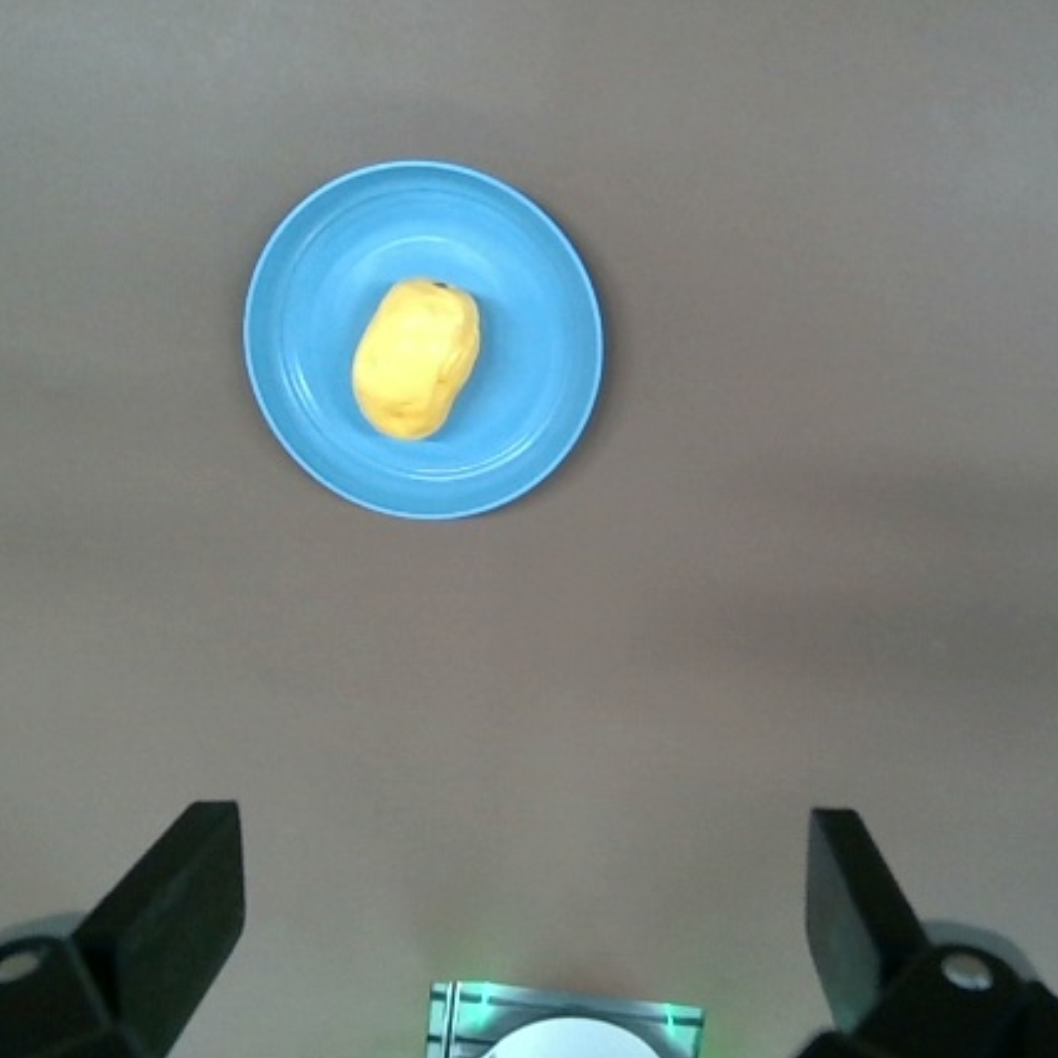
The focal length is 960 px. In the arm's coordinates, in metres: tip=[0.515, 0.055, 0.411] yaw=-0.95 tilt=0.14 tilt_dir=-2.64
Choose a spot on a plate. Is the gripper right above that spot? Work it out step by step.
Plate: pixel (542, 435)
Spot straight below the gripper: (581, 411)
Offset right in the picture ≈ -0.022 m
Offset up in the picture ≈ -0.016 m
Picture right, in the arm's axes = (cos(yaw), sin(yaw)) = (cos(-0.95), sin(-0.95)) = (0.582, -0.813)
Picture up, in the arm's axes = (-sin(yaw), cos(yaw)) = (0.813, 0.582)
Move = offset right · picture right + offset up · picture up = -0.022 · (0.582, -0.813) + (-0.016) · (0.813, 0.582) = (-0.026, 0.009) m
New position = tip + move = (0.515, 0.055) + (-0.026, 0.009) = (0.489, 0.064) m
Distance to move = √((-0.026)² + 0.009²) = 0.028 m
Lined up (within 0.02 m)? 0.028 ≥ 0.02, so no
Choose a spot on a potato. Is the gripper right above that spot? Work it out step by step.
Potato: pixel (415, 358)
Spot straight below the gripper: (581, 411)
Offset right in the picture ≈ -0.086 m
Offset up in the picture ≈ 0.034 m
Picture right, in the arm's axes = (cos(yaw), sin(yaw)) = (cos(-0.95), sin(-0.95)) = (0.582, -0.813)
Picture up, in the arm's axes = (-sin(yaw), cos(yaw)) = (0.813, 0.582)
Move = offset right · picture right + offset up · picture up = -0.086 · (0.582, -0.813) + 0.034 · (0.813, 0.582) = (-0.022, 0.090) m
New position = tip + move = (0.515, 0.055) + (-0.022, 0.090) = (0.493, 0.145) m
Distance to move = √((-0.022)² + 0.090²) = 0.093 m
Lined up (within 0.02 m)? 0.093 ≥ 0.02, so no
